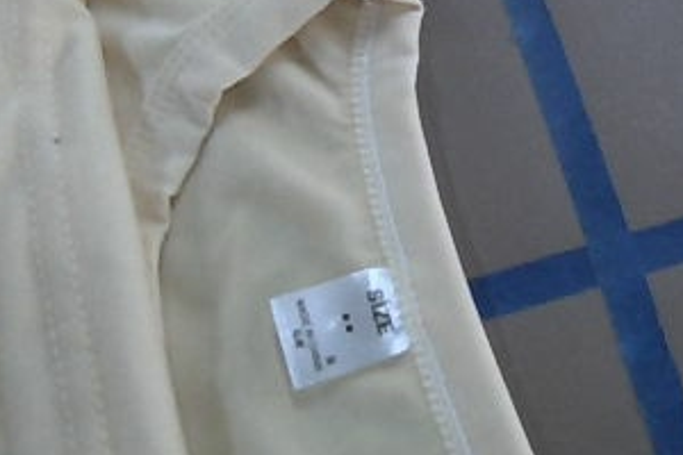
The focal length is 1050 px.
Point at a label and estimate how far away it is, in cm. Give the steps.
Position in the image: (342, 328)
Endpoints: (281, 345), (399, 309)
Span in pixels = √((399 − 281)² + (345 − 309)²) = 123 px
Real span ≈ 2.6 cm
Distance from the camera = focal length × real span ÷ span in pixels = 1050 × 2.6 ÷ 123 = 22.2 cm
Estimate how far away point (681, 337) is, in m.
0.217
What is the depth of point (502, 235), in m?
0.232
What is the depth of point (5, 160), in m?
0.244
